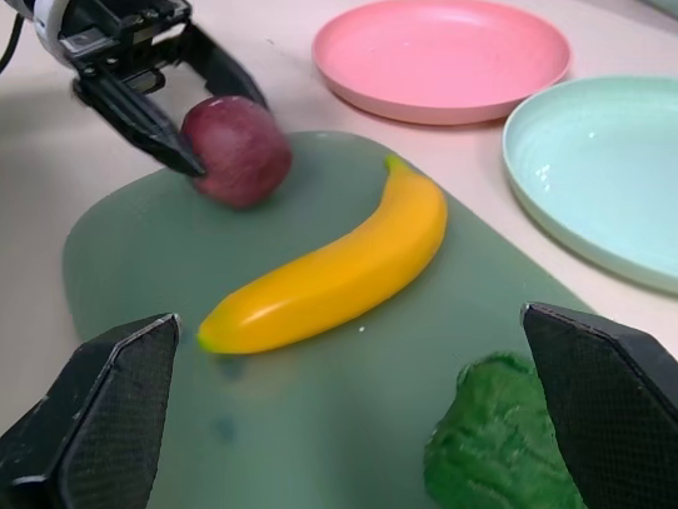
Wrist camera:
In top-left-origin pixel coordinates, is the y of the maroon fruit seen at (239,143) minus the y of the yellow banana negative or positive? negative
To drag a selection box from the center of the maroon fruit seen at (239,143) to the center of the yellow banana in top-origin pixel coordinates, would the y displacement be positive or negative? positive
